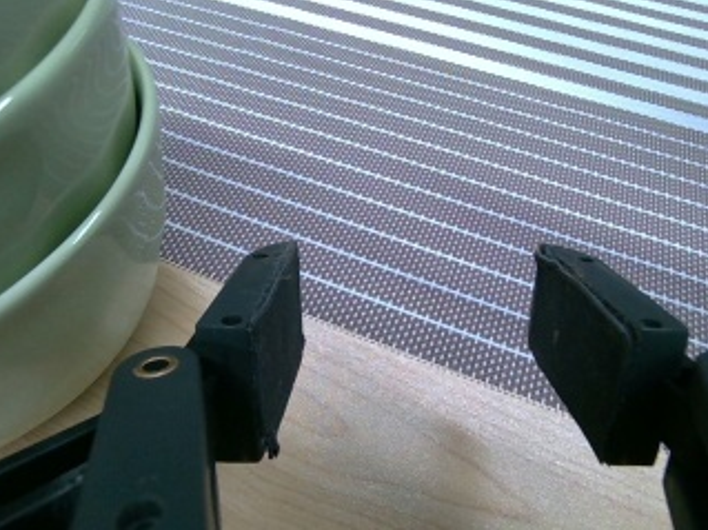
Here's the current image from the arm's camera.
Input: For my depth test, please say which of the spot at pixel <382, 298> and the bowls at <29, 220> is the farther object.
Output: The spot at pixel <382, 298>.
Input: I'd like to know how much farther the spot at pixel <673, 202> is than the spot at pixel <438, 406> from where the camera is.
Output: Approximately 4.8cm.
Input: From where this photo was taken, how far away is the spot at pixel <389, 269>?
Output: Approximately 15.4cm.
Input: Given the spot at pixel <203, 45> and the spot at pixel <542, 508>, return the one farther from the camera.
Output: The spot at pixel <203, 45>.
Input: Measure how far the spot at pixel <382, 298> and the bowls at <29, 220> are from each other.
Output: Approximately 9.5cm.
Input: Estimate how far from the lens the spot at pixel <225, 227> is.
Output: Approximately 16.3cm.
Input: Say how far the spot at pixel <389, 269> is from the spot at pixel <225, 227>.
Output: Approximately 5.7cm.
